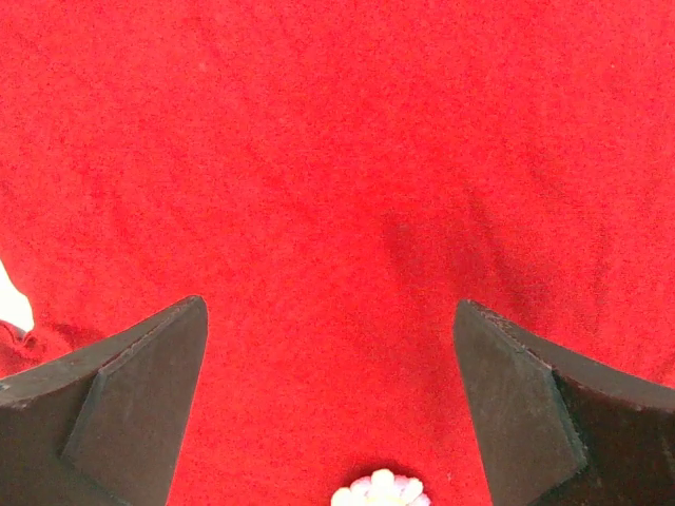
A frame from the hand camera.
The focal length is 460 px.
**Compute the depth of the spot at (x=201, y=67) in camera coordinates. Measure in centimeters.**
23.3 centimeters

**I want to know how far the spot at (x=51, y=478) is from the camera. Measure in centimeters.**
6.8 centimeters

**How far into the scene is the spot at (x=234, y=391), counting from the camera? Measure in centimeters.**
27.7 centimeters

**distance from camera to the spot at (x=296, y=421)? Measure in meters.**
0.284 meters

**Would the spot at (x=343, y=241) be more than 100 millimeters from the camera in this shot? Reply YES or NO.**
YES

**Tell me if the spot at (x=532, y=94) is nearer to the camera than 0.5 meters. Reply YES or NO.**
YES

